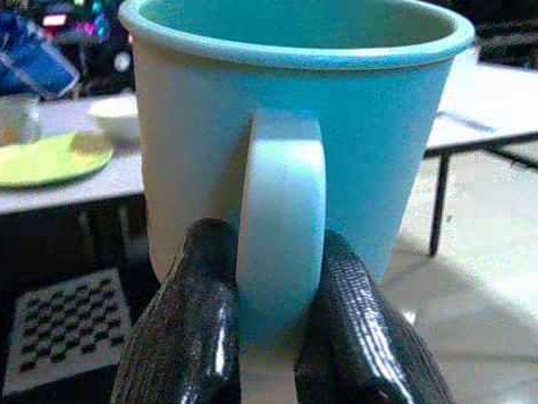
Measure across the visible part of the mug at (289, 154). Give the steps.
Physical span ≈ 7.2 cm
Edges: (143, 172), (426, 138)
Span in pixels = √((426 − 143)² + (172 − 138)²) = 285 px
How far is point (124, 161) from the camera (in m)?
0.671
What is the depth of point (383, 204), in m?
0.111
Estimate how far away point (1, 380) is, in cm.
91.8
